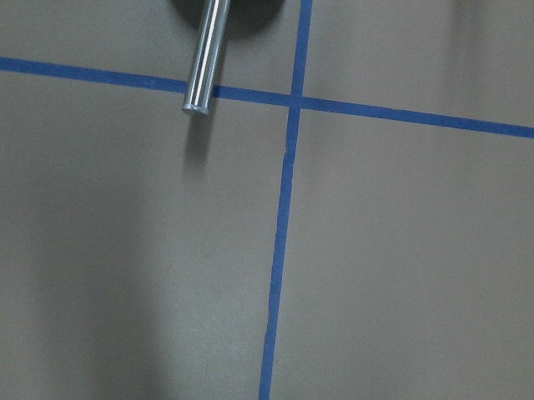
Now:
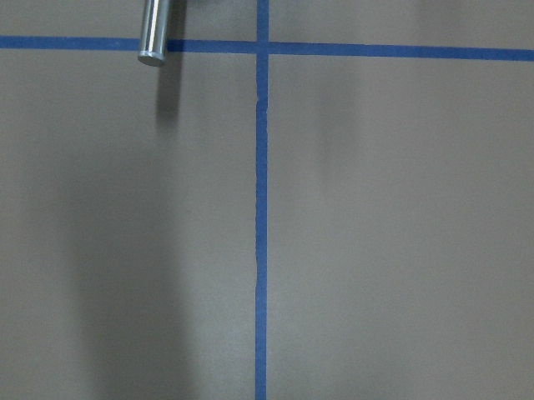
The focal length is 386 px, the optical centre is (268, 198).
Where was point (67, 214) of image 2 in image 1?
[82, 249]
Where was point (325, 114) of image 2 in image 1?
[349, 171]
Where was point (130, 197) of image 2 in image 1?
[149, 236]
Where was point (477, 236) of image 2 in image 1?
[477, 297]
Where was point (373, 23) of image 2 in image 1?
[402, 89]
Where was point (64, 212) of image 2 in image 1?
[80, 246]
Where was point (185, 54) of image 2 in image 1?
[220, 100]
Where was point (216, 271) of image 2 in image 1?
[228, 315]
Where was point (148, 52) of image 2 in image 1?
[194, 106]
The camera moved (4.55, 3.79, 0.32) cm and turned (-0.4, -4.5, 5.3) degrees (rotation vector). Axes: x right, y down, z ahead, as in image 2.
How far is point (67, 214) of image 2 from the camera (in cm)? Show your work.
Match in image 1: (82, 249)
Lens distortion: small
Without the rotation = (82, 249) rotated by (0.4, 4.5, -5.3) degrees = (123, 260)
Shift in x = 123 - 67 = 56 px
Pixels from centre = 123 - 268 = -145 px
Depth = (focal length * move right - pixels from centre * move ahead) / shift = (386 * 4.55 - (-145) * 0.32) / 56 = (1756.3 - (-46.4)) / 56 = 1802.7 / 56 = 32.2 cm
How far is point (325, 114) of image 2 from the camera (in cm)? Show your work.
Match in image 1: (349, 171)
Lens distortion: small
Without the rotation = (349, 171) rotated by (0.4, 4.5, -5.3) degrees = (378, 159)
Shift in x = 378 - 325 = 53 px
Pixels from centre = 378 - 268 = 110 px
Depth = (focal length * move right - pixels from centre * move ahead) / shift = (386 * 4.55 - 110 * 0.32) / 53 = (1756.3 - 35.2) / 53 = 1721.1 / 53 = 32.5 cm
